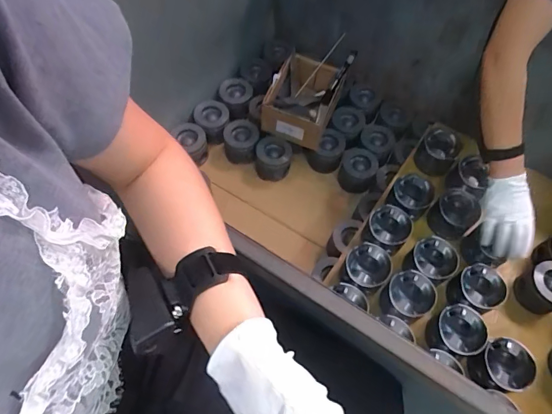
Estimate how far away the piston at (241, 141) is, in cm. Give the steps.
Opposite edges: (241, 119), (241, 164)
Real span ≈ 11.5 cm
Span in pixels = 164 - 119 = 45 px
Focal length ≈ 400 px
Depth = focal length × real span / span in pixels = 400 × 11.5 / 45 = 102.2 cm
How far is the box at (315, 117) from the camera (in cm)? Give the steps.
Opposite edges: (315, 60), (283, 139)
Real span ≈ 21.6 cm
Span in pixels = √((315 - 283)² + (139 - 60)²) = 85 px
Depth = focal length × real span / span in pixels = 400 × 21.6 / 85 = 101.6 cm
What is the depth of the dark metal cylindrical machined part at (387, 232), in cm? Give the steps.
Opposite edges: (369, 215), (410, 235)
Real span ≈ 9.4 cm
Span in pixels = √((410 - 369)² + (235 - 215)²) = 46 px
Depth = focal length × real span / span in pixels = 400 × 9.4 / 46 = 81.7 cm
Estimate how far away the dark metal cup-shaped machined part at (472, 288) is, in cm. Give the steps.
Opposite edges: (445, 288), (507, 288)
Real span ≈ 12.4 cm
Span in pixels = 507 - 445 = 62 px
Depth = focal length × real span / span in pixels = 400 × 12.4 / 62 = 80.0 cm
